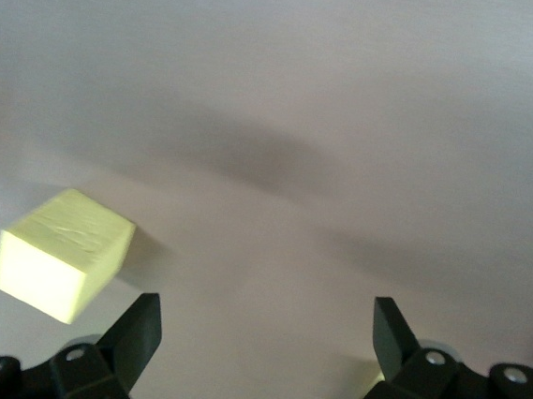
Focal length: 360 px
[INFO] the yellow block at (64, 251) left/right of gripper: Left
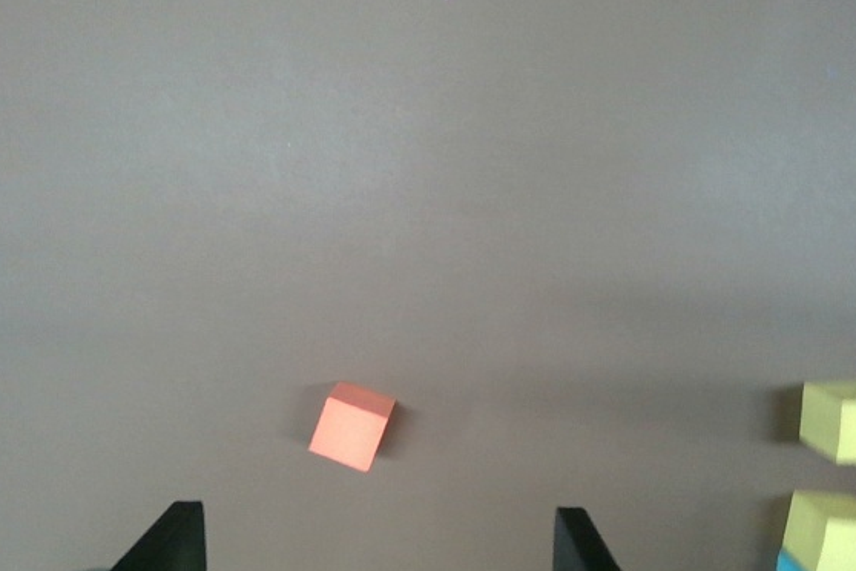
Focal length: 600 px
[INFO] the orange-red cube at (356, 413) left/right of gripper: Left
